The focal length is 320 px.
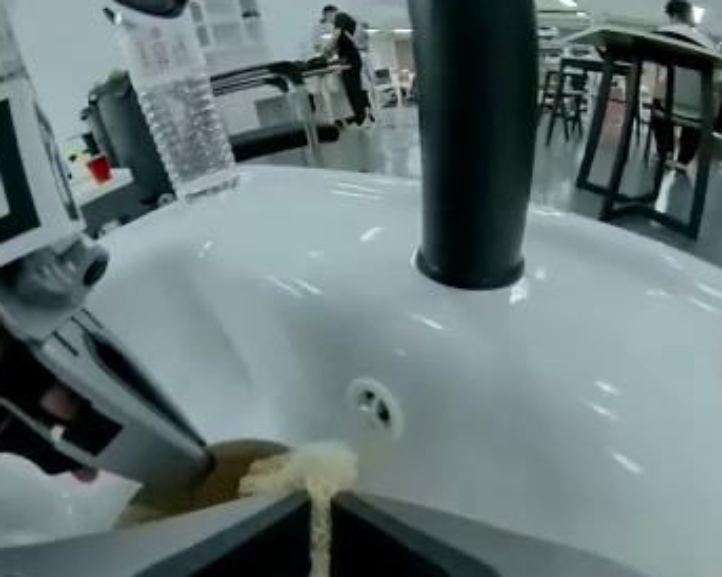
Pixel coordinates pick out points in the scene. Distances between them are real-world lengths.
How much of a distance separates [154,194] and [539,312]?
259.8cm

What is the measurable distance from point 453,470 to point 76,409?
140 millimetres

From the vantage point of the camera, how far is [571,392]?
84mm

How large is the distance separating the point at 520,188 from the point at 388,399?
0.287 ft

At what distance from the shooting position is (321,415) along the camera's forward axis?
0.490 feet

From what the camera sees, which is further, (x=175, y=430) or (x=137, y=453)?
(x=175, y=430)

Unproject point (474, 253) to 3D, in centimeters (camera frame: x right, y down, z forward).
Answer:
(4.1, -1.3, 11.3)

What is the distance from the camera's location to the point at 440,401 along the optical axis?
10.1cm

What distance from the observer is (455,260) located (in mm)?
117

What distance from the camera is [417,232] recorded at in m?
0.152

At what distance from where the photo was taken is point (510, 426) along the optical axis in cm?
8.6

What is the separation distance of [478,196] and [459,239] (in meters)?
0.016

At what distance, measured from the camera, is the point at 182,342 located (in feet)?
0.711

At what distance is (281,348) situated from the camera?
0.167m

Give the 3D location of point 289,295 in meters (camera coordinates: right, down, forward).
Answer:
(-0.035, 0.003, 0.153)

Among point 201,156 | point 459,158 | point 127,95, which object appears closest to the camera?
point 459,158

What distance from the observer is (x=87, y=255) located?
0.117 m

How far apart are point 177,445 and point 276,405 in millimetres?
75

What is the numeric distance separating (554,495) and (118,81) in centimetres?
275.1

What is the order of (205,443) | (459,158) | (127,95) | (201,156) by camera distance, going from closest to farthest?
(459,158), (205,443), (201,156), (127,95)

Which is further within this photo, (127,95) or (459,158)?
(127,95)

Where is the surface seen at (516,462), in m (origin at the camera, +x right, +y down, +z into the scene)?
(0.047, 0.049, 0.080)

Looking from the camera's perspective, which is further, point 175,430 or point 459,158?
point 175,430
